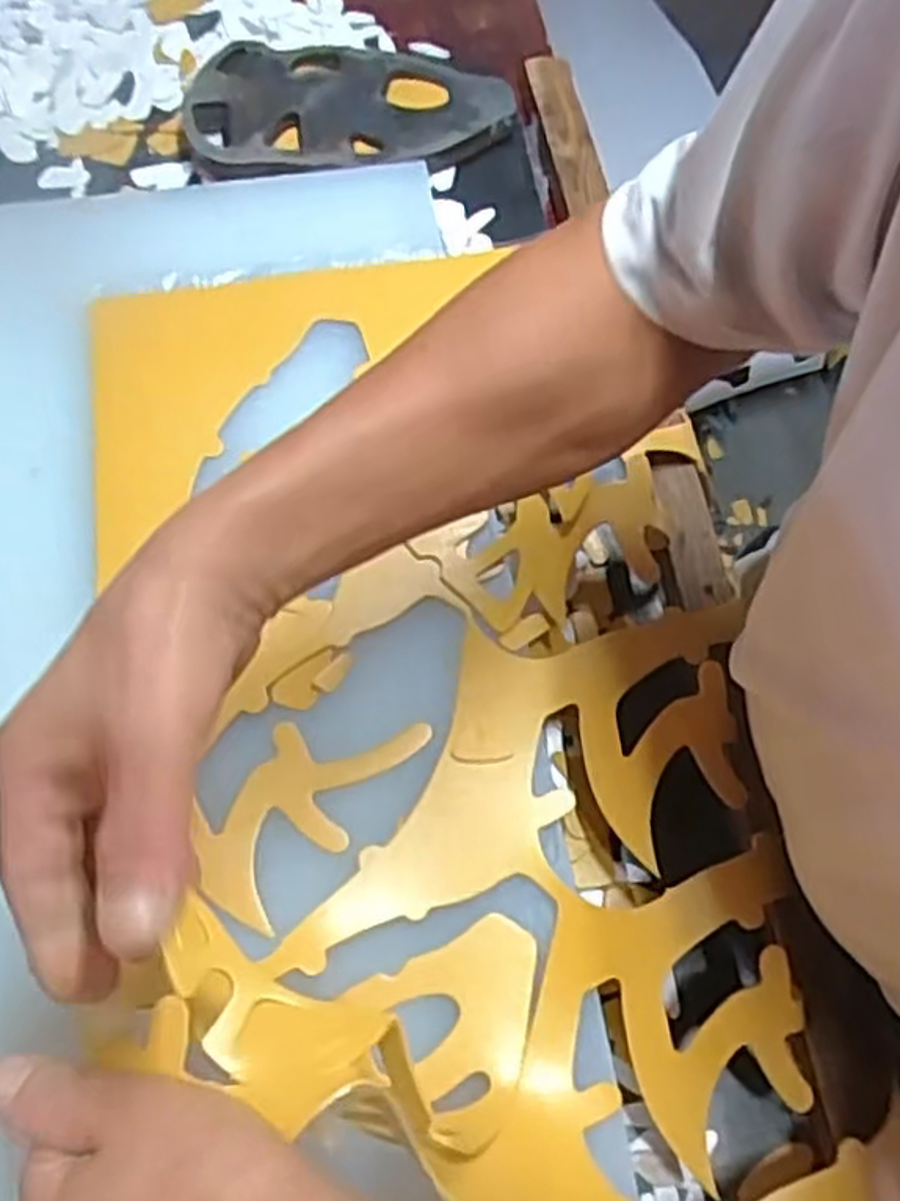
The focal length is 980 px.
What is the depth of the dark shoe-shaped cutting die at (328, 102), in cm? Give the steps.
Opposite edges: (180, 115), (515, 96)
True size ≈ 23.6 cm
Apparent size = sqrt((515 - 180)^2 + (115 - 96)^2) = 336 px
Depth = focal length * true size / apparent size = 980 * 23.6 / 336 = 68.8 cm
